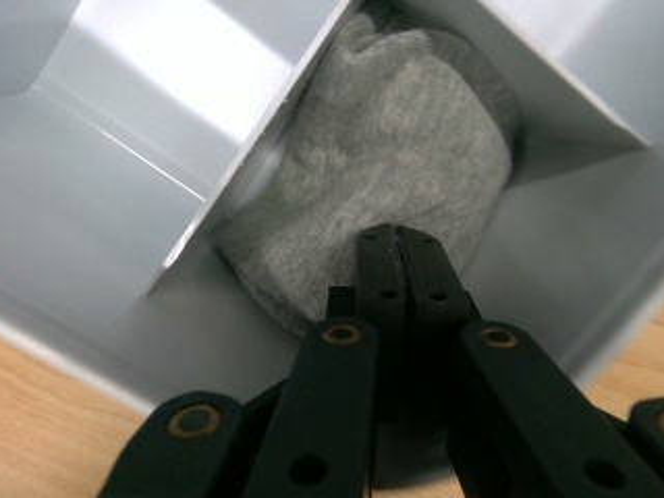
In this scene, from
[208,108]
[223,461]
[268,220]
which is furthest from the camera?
[208,108]

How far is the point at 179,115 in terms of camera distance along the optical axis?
0.13 meters

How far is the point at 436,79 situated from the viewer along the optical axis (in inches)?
3.79

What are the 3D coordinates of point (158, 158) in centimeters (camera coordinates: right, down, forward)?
(-4.9, -2.6, 13.0)

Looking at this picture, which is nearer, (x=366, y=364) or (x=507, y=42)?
(x=366, y=364)

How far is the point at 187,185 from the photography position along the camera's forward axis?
0.13 meters

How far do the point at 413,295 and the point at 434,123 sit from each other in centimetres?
4.5

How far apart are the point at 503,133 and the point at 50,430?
0.545 feet

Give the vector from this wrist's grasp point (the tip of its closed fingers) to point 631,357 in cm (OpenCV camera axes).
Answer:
(9.0, 3.0, 4.0)

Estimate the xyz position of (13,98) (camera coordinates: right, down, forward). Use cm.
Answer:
(-7.8, -3.7, 11.3)

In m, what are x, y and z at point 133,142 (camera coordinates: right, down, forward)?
(-0.055, -0.030, 0.129)

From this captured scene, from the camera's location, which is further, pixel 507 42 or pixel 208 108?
pixel 208 108

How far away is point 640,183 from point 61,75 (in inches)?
5.53

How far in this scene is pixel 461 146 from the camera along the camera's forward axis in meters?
0.10

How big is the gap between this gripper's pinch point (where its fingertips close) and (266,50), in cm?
7.2

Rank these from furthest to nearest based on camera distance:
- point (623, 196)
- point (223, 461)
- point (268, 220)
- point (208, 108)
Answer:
point (208, 108), point (268, 220), point (623, 196), point (223, 461)

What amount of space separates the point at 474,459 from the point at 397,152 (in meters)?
0.07

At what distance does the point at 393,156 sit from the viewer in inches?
4.05

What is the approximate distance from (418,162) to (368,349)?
0.05 meters

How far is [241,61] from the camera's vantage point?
124 millimetres

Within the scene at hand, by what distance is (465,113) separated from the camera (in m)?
0.10

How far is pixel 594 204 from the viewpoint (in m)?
0.09

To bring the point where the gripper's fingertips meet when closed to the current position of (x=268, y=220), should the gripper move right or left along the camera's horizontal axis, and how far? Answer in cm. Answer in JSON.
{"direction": "left", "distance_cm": 2.9}

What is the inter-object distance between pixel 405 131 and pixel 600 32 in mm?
68

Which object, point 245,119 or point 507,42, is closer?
point 507,42

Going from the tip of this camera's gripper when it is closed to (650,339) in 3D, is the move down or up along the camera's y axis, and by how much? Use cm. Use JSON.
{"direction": "down", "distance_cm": 2.3}

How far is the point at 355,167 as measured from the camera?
0.10 m
